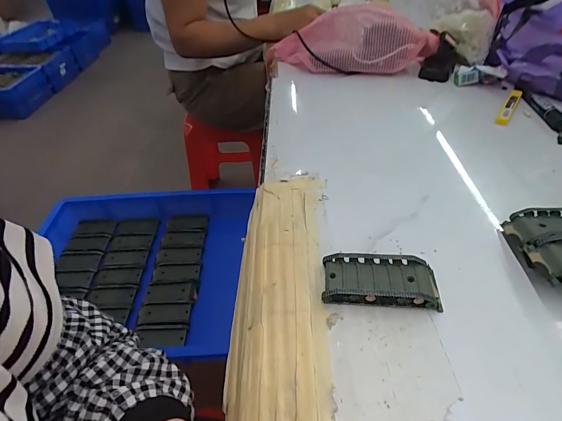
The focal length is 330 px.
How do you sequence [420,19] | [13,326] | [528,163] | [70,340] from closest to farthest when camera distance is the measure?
[13,326], [70,340], [528,163], [420,19]

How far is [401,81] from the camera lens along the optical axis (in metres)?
0.631

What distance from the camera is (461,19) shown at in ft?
2.002

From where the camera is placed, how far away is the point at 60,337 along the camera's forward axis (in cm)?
26.1

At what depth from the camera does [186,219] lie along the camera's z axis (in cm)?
76.9

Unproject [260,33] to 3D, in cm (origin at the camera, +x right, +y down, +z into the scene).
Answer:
(-4.8, -40.1, 75.9)

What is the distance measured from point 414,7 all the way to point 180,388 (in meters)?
0.872

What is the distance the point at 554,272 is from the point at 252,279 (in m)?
0.251

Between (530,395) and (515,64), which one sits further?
(515,64)

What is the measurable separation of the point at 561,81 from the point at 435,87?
183 millimetres

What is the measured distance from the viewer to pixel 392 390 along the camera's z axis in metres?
0.234

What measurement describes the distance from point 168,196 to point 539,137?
2.405ft

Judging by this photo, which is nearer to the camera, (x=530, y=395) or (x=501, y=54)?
(x=530, y=395)

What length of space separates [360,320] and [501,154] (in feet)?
1.749

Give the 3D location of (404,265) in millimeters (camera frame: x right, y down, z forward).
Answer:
(109, 48, 294)

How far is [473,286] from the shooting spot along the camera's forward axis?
290mm

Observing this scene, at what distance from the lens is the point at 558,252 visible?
0.278 metres

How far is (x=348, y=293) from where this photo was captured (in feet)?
0.894

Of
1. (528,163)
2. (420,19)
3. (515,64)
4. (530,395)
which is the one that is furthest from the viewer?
(420,19)

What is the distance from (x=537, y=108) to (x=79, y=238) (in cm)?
88.7

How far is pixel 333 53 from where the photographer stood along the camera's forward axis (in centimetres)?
61.3

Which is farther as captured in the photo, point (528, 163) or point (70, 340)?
point (528, 163)

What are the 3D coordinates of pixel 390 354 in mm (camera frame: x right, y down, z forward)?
(83, 110, 252)
